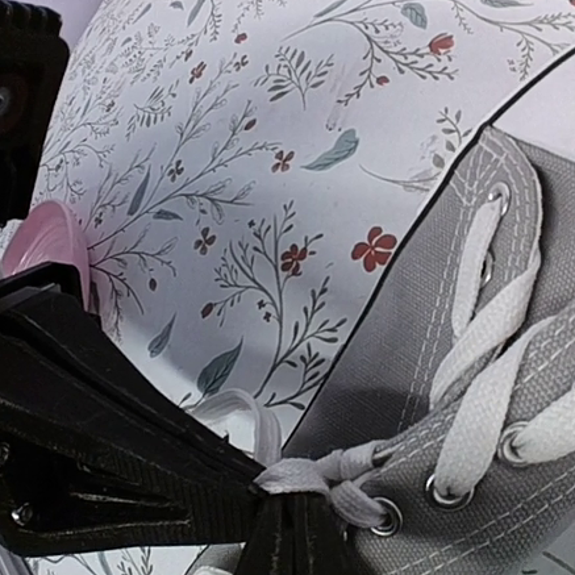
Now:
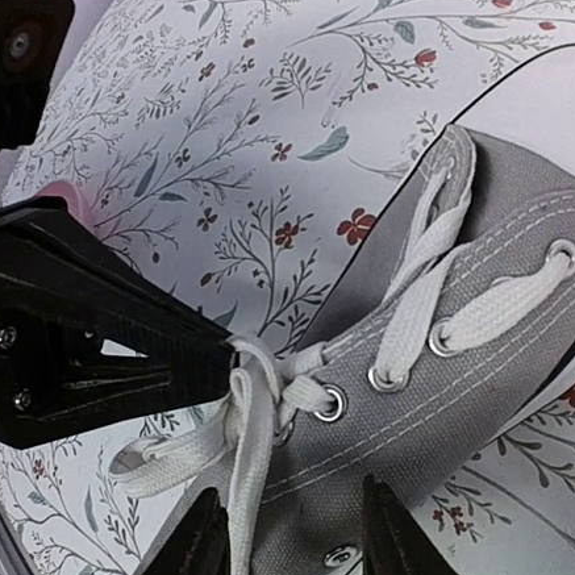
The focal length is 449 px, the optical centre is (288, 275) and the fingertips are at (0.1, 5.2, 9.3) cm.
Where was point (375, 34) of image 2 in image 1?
[381, 20]
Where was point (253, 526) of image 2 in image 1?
out of view
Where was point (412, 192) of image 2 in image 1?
[446, 217]
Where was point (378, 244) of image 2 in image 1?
[405, 283]
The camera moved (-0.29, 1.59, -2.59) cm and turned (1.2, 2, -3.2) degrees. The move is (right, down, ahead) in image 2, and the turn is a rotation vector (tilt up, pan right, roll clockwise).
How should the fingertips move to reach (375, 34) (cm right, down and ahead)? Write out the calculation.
Match in image 1: (381, 20)
Lens distortion: too large to triangulate
Depth ≈ 21.7 cm
Right of the camera ≈ 4.7 cm
Down from the camera ≈ -13.0 cm
From the fingertips = (right, down, depth) - fingertips = (4.7, -13.0, 21.7) - (0.1, 5.2, 9.3) = (4.6, -18.2, 12.4) cm
Between the fingers? no
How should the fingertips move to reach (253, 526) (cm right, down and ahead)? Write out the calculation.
Match in image 1: out of view, so can't triangulate
Depth ≈ 9.8 cm
Right of the camera ≈ -0.9 cm
Down from the camera ≈ 6.2 cm
From the fingertips = (right, down, depth) - fingertips = (-0.9, 6.2, 9.8) - (0.1, 5.2, 9.3) = (-1.0, 1.0, 0.5) cm
Between the fingers? maybe
